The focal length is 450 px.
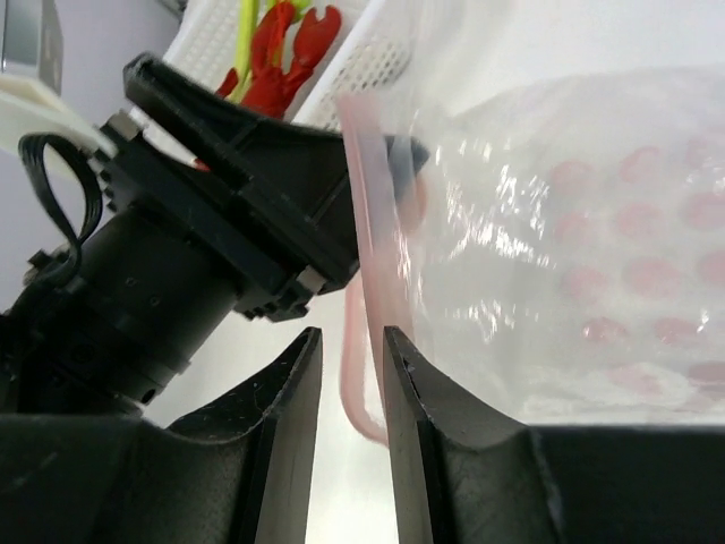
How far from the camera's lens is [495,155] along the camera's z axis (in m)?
0.372

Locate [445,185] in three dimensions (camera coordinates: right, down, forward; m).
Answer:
(0.073, -0.079, 0.387)

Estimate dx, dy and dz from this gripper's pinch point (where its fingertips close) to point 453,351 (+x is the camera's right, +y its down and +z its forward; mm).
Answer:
(74, 39, 194)

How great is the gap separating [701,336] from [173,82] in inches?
12.31

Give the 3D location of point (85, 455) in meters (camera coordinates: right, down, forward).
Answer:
(-0.020, 0.013, 0.032)

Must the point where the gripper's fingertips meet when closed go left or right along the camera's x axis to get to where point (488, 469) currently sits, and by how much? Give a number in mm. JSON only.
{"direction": "right", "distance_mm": 16}

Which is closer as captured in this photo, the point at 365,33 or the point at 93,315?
the point at 93,315

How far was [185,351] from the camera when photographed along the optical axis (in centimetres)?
16.3

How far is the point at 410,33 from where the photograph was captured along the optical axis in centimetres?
46.4

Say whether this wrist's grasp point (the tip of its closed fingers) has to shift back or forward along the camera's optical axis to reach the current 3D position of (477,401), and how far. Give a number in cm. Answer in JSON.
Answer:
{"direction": "back", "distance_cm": 6.1}

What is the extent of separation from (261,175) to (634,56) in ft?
1.100

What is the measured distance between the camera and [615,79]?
339 millimetres

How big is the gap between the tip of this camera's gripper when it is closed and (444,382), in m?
0.056

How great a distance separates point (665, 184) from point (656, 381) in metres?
0.134

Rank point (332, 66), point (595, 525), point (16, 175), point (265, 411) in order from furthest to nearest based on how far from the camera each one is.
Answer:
point (16, 175) → point (332, 66) → point (265, 411) → point (595, 525)

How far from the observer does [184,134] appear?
0.486 ft

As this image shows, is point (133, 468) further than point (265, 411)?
No

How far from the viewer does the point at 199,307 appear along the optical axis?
0.160m

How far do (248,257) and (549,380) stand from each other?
0.240 meters

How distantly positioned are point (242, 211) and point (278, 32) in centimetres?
40.2

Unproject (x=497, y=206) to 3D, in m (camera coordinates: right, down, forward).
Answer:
(0.109, -0.056, 0.357)

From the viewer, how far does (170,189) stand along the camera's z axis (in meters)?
0.146

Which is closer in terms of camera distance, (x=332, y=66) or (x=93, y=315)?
(x=93, y=315)

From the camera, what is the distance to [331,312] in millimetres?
421

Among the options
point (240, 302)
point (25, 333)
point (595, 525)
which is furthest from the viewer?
point (240, 302)

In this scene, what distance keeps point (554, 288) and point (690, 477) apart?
309 mm

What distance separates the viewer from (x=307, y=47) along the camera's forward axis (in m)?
0.471
